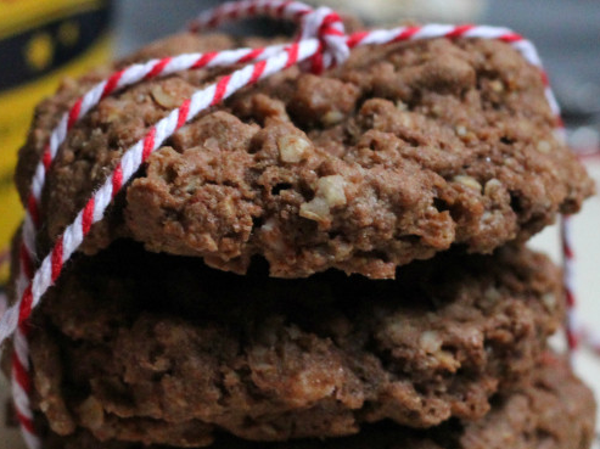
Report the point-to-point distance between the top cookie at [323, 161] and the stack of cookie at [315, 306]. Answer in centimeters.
about 2.1 centimetres
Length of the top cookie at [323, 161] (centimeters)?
about 6.6 centimetres
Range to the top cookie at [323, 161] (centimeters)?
about 24.6 centimetres
